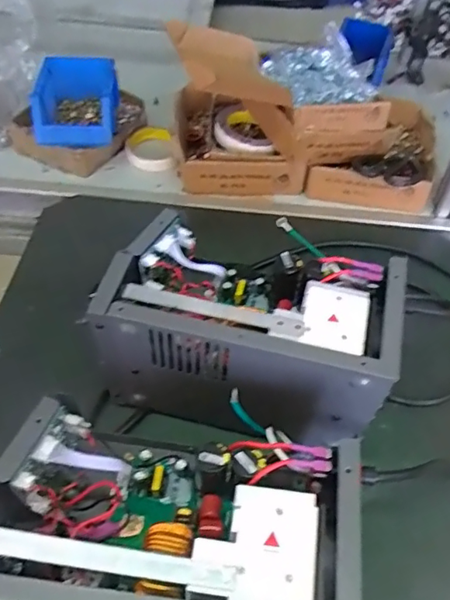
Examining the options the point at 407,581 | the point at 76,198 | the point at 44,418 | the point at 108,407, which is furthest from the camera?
the point at 76,198

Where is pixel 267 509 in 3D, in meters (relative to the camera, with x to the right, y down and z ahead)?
(0.029, 0.144, 0.359)

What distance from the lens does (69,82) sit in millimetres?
842

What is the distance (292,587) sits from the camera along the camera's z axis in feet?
1.073

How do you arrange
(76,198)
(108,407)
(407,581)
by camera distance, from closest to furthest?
(407,581)
(108,407)
(76,198)

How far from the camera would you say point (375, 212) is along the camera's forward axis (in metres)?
0.775

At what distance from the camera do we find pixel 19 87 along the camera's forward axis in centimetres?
89.3

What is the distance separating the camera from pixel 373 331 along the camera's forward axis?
1.482 feet

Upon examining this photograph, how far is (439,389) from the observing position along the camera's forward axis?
58.6 centimetres

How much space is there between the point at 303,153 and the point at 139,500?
524 millimetres

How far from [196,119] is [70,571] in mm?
762

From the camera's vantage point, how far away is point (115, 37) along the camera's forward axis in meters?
1.038

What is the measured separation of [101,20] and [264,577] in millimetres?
1043

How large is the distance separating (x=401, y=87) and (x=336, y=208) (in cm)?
38.4

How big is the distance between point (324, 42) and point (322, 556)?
73.8 cm

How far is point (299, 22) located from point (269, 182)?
0.851m

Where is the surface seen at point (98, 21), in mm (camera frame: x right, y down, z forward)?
(-237, -527, 1047)

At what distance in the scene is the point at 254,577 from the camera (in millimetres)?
329

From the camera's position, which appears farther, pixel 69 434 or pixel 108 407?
pixel 108 407

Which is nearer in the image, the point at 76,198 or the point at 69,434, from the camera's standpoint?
the point at 69,434

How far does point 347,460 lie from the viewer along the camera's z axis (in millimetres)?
373

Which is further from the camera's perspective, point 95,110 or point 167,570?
point 95,110

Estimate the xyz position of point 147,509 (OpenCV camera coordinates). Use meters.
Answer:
(-0.061, 0.167, 0.420)
